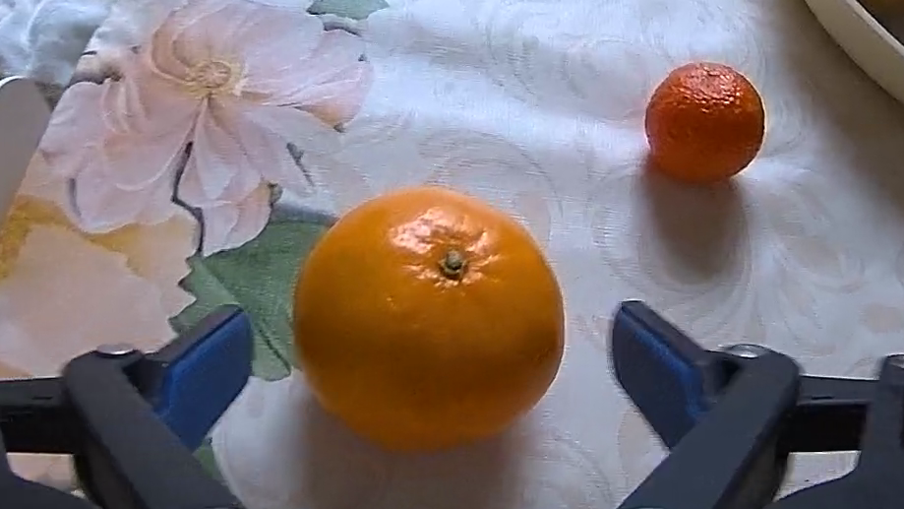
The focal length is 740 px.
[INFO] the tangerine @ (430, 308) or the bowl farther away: bowl
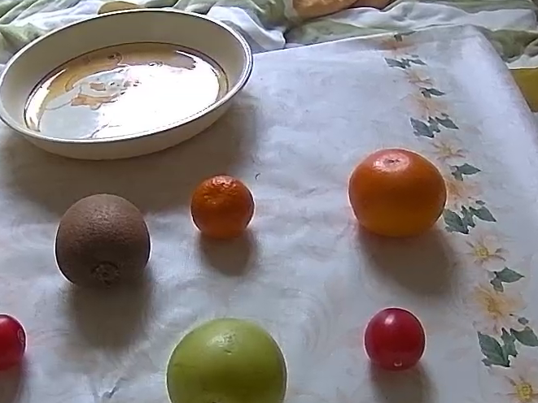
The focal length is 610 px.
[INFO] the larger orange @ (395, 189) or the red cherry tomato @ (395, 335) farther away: larger orange
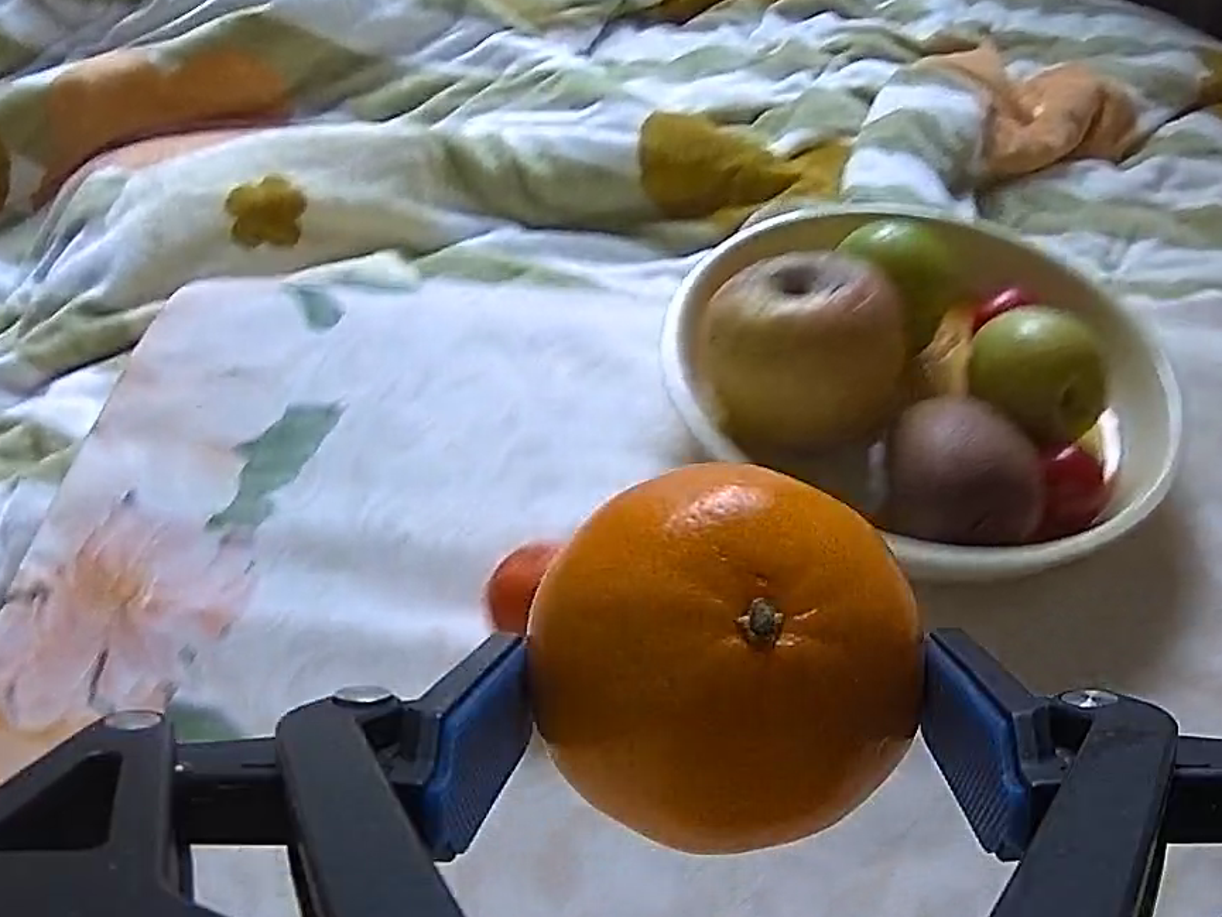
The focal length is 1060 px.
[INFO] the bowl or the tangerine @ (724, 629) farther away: bowl
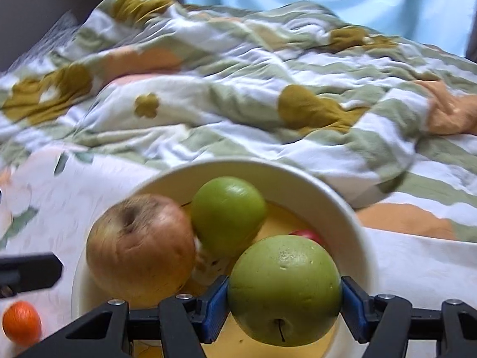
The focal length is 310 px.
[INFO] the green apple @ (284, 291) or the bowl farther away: bowl
